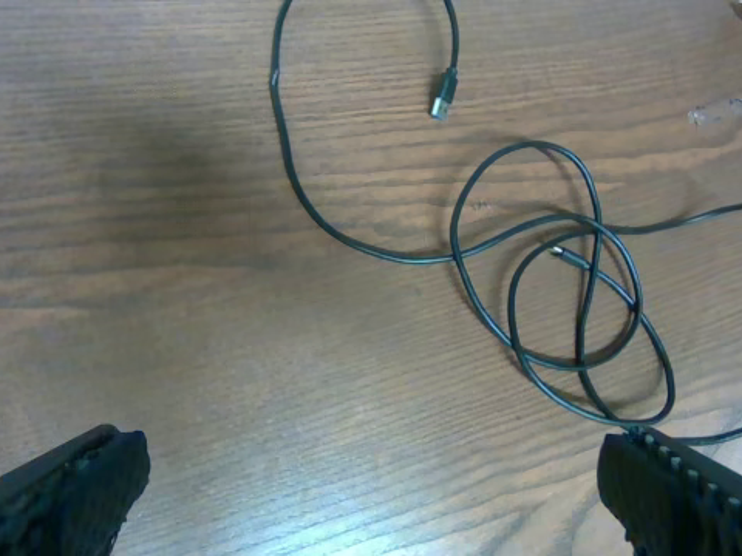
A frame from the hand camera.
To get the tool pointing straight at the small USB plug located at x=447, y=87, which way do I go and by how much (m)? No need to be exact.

Right: 0.05 metres and up: 0.04 metres.

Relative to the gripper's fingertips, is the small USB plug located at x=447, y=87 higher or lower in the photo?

Higher.

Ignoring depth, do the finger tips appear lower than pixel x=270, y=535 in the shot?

No.

